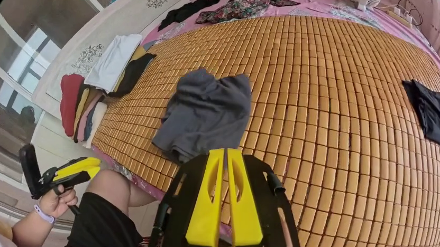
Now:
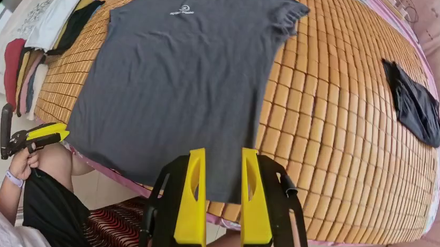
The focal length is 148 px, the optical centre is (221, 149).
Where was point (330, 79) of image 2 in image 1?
[359, 115]
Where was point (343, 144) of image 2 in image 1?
[378, 172]
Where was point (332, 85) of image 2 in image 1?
[362, 120]
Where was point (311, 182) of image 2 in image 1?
[352, 209]
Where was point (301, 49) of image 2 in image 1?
[332, 93]
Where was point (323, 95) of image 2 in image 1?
[356, 130]
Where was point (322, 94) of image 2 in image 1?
[355, 130]
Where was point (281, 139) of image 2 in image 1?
[323, 173]
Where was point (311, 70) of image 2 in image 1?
[342, 110]
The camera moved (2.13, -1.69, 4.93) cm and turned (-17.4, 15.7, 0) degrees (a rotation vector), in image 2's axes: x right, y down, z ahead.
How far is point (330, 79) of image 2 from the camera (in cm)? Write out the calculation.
Same point in image 1: (359, 115)
Lens distortion: too large to triangulate
Depth by eye ≈ 20.2 cm
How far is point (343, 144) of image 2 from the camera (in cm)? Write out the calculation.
Same point in image 1: (378, 172)
Lens distortion: too large to triangulate
Depth by eye ≈ 19.2 cm
